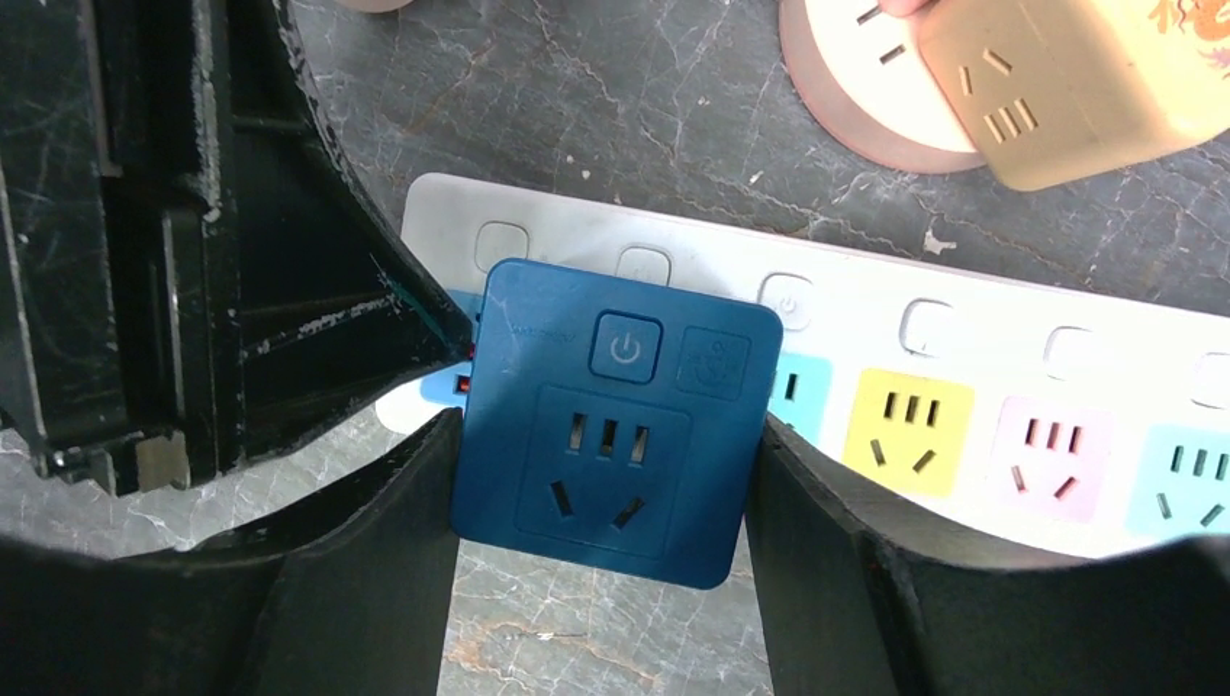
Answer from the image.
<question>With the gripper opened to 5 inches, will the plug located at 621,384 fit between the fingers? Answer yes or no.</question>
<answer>Yes</answer>
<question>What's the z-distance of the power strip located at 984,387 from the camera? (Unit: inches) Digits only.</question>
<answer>7</answer>
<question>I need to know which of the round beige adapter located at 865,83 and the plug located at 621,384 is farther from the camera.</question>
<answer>round beige adapter</answer>
